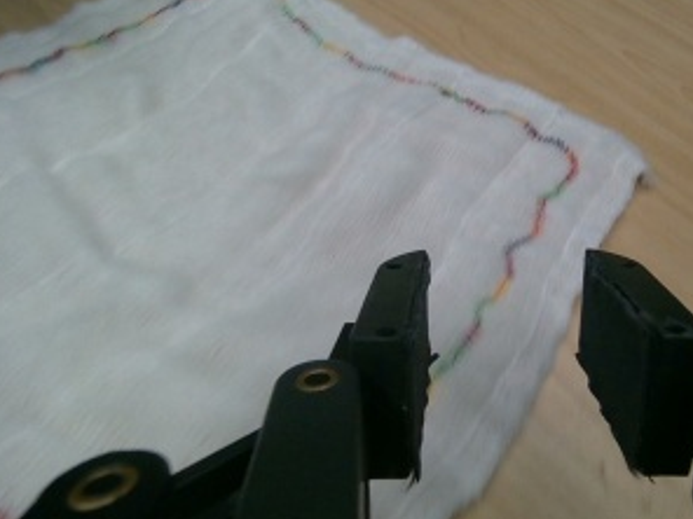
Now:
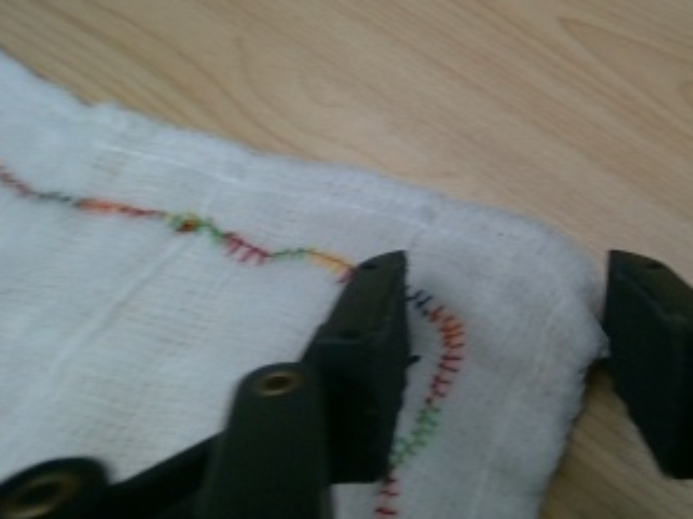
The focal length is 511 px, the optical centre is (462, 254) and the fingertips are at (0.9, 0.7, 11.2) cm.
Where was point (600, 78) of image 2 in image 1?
[642, 78]
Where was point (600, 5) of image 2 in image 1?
[642, 49]
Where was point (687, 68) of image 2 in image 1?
[684, 82]
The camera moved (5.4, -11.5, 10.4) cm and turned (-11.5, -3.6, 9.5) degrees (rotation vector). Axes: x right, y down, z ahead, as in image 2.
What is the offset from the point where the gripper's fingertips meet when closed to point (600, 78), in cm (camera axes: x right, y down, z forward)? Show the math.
In image 1: (642, 78)
Lens distortion: small
Without the rotation = (642, 78) rotated by (11.5, 3.6, -9.5) degrees = (655, -88)
Disparity in y = -88 - 78 = -166 px
Pixels from centre = -88 - 254 = -342 px
Depth = (focal length × move down - pixels from centre × move ahead) / disparity = (511 × (-11.5) - (-342) × 10.4) / (-166) = (-5876.5 - (-3556.8)) / (-166) = -2319.7 / (-166) = 14.0 cm
Right of the camera = (x - centre x) × depth / focal length = (600 - 462) × 14.0 / 511 = 3.8 cm
Down from the camera = (y - centre y) × depth / focal length = (78 - 254) × 14.0 / 511 = -4.8 cm
Offset = (right, down, depth) - fingertips = (3.8, -4.8, 14.0) - (0.9, 0.7, 11.2) = (2.9, -5.5, 2.8) cm
Would closing now pinch that exact spot? no
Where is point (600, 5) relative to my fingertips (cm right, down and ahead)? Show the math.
In image 1: (642, 49)
Lens distortion: small
Without the rotation = (642, 49) rotated by (11.5, 3.6, -9.5) degrees = (652, -125)
Disparity in y = -125 - 5 = -130 px
Pixels from centre = -125 - 254 = -379 px
Depth = (focal length × move down - pixels from centre × move ahead) / disparity = (511 × (-11.5) - (-379) × 10.4) / (-130) = (-5876.5 - (-3941.6)) / (-130) = -1934.9 / (-130) = 14.9 cm
Right of the camera = (x - centre x) × depth / focal length = (600 - 462) × 14.9 / 511 = 4.0 cm
Down from the camera = (y - centre y) × depth / focal length = (5 - 254) × 14.9 / 511 = -7.3 cm
Offset = (right, down, depth) - fingertips = (4.0, -7.3, 14.9) - (0.9, 0.7, 11.2) = (3.1, -8.0, 3.7) cm
Would closing now pinch that exact spot? no
